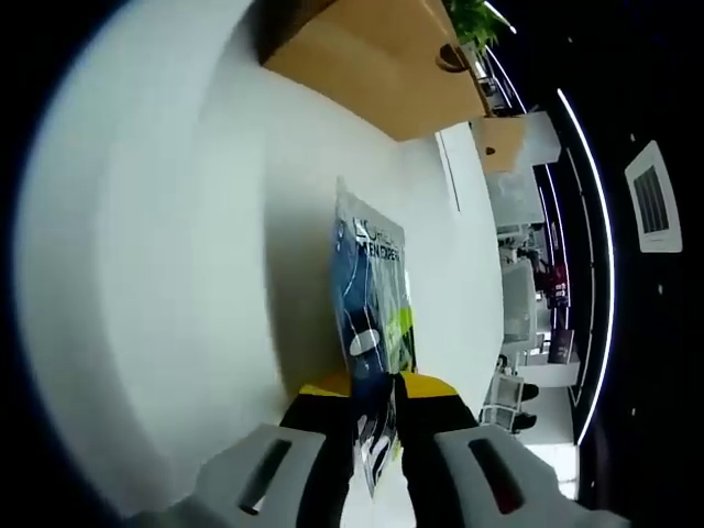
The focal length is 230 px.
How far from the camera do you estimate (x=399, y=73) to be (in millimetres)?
107

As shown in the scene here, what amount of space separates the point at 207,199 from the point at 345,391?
3.79 inches

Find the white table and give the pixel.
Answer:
(165, 276)

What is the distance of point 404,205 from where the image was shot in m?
0.200

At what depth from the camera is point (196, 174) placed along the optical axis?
0.069 meters

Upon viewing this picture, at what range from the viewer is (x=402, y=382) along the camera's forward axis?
0.307ft

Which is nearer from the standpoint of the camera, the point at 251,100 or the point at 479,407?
the point at 251,100

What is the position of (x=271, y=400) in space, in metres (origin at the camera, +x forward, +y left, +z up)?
(0.086, 0.044, -0.060)

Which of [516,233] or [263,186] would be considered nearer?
[263,186]

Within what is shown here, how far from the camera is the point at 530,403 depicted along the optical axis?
330.8cm

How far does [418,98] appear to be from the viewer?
13.4cm

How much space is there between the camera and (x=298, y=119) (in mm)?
112

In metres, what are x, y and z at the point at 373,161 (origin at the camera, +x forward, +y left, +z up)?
(0.169, -0.004, 0.084)

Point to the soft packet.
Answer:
(371,319)

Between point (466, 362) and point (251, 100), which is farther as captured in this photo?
point (466, 362)

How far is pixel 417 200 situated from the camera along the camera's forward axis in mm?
223

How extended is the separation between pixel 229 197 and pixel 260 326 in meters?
0.056

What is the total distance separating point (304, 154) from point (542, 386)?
5389 mm

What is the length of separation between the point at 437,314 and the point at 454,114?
19.3 cm
